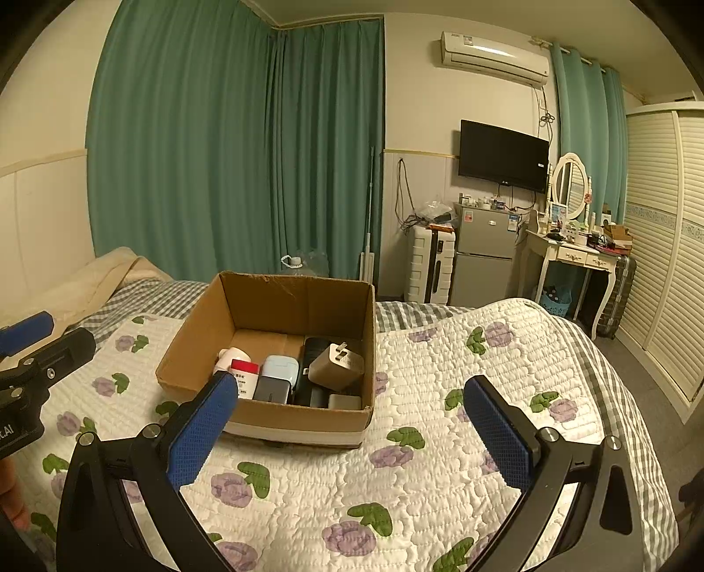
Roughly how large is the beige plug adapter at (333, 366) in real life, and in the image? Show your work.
Physical size ≈ 5.4 cm
Edges: (320, 353), (352, 385)
Size in pixels = √((352 - 320)² + (385 - 353)²) = 45 px
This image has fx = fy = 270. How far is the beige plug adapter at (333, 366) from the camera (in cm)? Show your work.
Distance = focal length × physical size / size in pixels = 270 × 5.4 / 45 = 32.4 cm
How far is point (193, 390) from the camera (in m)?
0.212
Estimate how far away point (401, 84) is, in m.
1.594
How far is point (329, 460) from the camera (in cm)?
26.6
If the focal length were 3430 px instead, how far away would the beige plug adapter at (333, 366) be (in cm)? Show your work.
Distance = focal length × physical size / size in pixels = 3430 × 5.4 / 45 = 411.6 cm
